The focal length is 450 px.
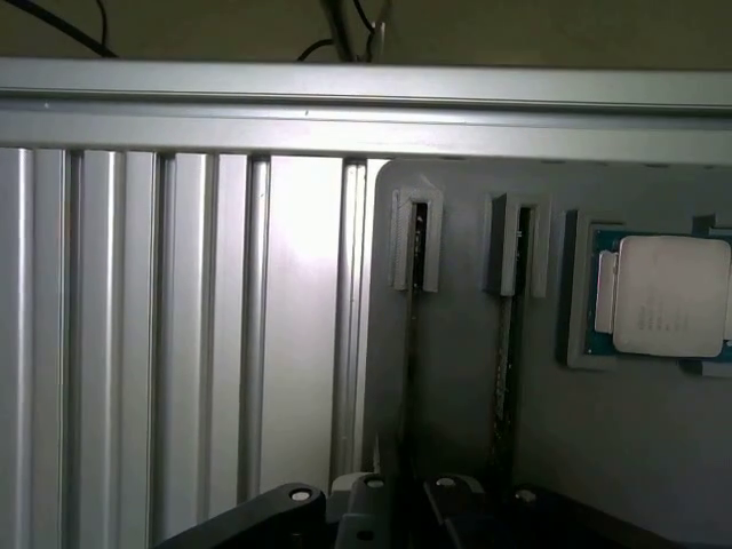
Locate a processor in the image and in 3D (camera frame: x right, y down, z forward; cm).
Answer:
(669, 296), at (10.8, 0.6, 15.7)

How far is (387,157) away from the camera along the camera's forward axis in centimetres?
18.3

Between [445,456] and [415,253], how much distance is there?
83 millimetres

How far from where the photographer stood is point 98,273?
0.19m

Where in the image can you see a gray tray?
[458,343]

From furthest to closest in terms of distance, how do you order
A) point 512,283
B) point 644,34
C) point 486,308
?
1. point 644,34
2. point 486,308
3. point 512,283

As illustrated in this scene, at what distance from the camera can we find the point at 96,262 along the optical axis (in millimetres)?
187

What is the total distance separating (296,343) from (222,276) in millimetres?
41

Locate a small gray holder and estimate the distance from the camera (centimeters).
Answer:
[399,247], 15.6 centimeters

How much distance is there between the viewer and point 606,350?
0.16 metres

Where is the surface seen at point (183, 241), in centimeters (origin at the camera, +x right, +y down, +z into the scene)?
(-7.5, -1.6, 18.5)

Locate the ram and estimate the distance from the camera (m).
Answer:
[408, 343], 0.172 m

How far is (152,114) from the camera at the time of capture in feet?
0.61

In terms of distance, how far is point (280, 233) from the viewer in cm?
18.4

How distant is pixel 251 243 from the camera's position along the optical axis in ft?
0.61

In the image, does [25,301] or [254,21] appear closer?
[25,301]

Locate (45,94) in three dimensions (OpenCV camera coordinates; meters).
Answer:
(-0.135, -0.078, 0.187)

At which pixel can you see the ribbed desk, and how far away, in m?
(172,343), 0.187 m

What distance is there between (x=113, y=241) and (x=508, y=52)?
1.03m

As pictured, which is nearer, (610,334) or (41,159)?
(610,334)

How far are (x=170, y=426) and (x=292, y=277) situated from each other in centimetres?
8.2

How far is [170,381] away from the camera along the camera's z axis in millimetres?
188
